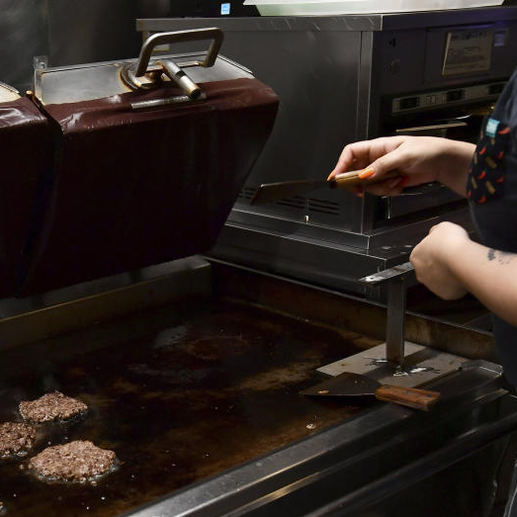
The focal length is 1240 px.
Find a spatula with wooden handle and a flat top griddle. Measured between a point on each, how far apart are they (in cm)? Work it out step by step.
Spatula with wooden handle: at (375, 389), depth ≈ 175.6 cm
Flat top griddle: at (137, 414), depth ≈ 178.5 cm
Difference across the image ≈ 33.7 cm
Depth difference = 178.5 - 175.6 = 2.9 cm
Straight-line distance = √(difference across the image² + depth difference²) = √(33.7² + 2.9²) = 33.8 cm
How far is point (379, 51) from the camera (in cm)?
192.3
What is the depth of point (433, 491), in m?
1.706
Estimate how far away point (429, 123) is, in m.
2.050
